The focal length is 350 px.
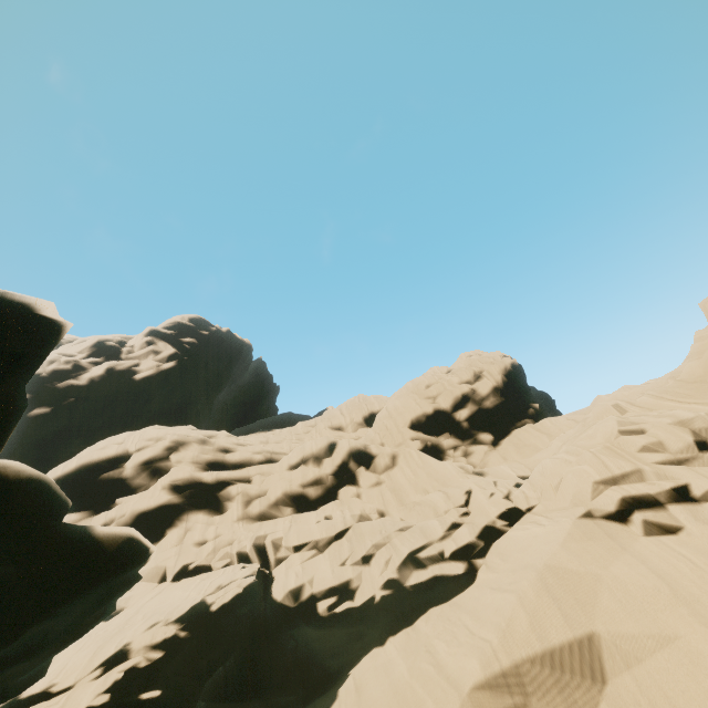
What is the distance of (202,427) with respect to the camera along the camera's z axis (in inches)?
2201

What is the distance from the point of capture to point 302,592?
629 inches

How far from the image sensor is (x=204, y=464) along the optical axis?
2702 centimetres

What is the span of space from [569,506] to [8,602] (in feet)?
51.9

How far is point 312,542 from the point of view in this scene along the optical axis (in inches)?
730

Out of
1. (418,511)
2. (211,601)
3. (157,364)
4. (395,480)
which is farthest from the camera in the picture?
(157,364)

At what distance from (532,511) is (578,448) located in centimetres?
340

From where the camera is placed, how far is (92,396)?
43.0 metres

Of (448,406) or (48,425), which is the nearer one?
(448,406)

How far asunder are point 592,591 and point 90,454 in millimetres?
32959

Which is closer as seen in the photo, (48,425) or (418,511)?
(418,511)

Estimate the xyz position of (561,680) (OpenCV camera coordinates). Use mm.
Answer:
(5461, 8607, 9320)

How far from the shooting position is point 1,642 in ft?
14.8

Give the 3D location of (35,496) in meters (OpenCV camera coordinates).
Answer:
(-5.30, 2.37, 5.90)

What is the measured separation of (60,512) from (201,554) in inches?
698

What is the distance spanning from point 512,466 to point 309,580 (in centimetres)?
1335

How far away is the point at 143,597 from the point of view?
1831cm

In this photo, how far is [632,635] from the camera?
9.41m

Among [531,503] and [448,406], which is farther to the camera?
[448,406]

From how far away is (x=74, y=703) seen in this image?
11.0m

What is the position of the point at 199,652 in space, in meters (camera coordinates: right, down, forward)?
(-6.12, 11.82, 14.04)

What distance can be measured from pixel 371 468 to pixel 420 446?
13.7 ft

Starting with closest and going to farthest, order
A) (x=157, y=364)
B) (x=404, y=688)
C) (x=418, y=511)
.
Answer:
(x=404, y=688) → (x=418, y=511) → (x=157, y=364)
